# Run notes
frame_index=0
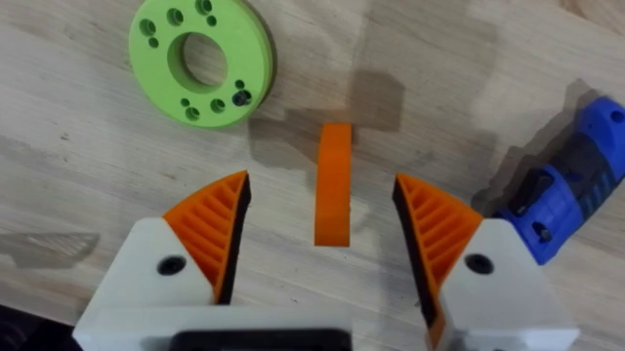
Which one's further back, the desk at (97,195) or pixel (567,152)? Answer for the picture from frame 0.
I'd go with the desk at (97,195).
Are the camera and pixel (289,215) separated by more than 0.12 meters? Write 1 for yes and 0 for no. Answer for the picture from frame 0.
1
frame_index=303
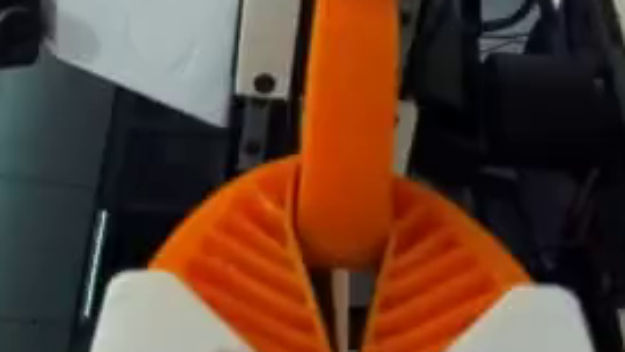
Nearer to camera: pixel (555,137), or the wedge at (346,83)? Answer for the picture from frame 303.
The nearer one is the wedge at (346,83).
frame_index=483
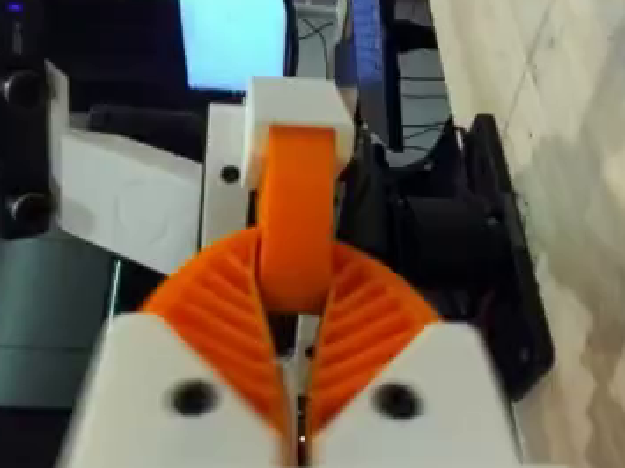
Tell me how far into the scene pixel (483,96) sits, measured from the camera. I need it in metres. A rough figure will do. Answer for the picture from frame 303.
About 0.42 meters from the camera.
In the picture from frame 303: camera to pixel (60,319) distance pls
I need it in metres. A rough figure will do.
The camera is 3.18 meters from pixel (60,319).
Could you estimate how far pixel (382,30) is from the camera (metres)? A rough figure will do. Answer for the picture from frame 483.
Pixel (382,30) sits about 0.92 meters away.
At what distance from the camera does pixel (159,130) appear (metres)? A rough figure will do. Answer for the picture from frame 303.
3.75 meters or so.
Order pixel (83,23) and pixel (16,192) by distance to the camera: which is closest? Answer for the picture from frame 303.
Pixel (83,23), I think.
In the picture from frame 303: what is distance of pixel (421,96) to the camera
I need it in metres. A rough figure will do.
The depth is 0.38 meters.
